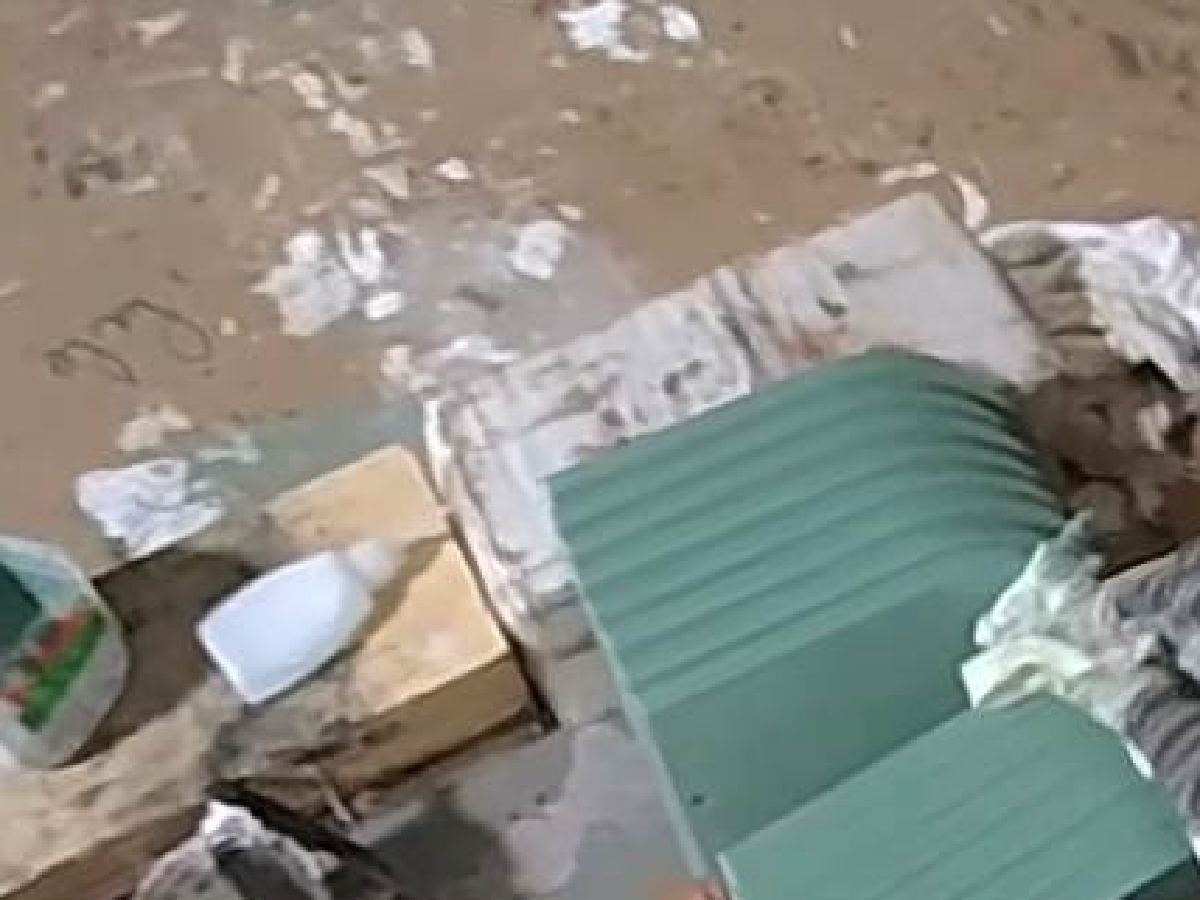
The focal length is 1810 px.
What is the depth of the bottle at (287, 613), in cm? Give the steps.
Edges: (218, 671), (401, 548)
Real size ≈ 7.8 cm
Apparent size = sqrt((401 - 218)^2 + (671 - 548)^2) = 220 px
Depth = focal length * real size / apparent size = 1810 * 7.8 / 220 = 64.2 cm
